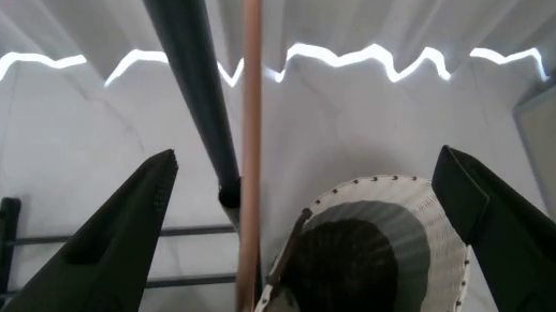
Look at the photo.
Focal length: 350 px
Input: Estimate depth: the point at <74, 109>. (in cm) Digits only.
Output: 114.0
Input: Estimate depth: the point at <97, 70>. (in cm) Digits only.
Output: 112.6
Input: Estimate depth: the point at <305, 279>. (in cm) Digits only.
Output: 92.7
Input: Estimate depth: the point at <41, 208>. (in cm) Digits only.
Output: 103.5
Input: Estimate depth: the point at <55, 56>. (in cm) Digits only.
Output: 116.3
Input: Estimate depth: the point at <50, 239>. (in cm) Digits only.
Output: 99.1
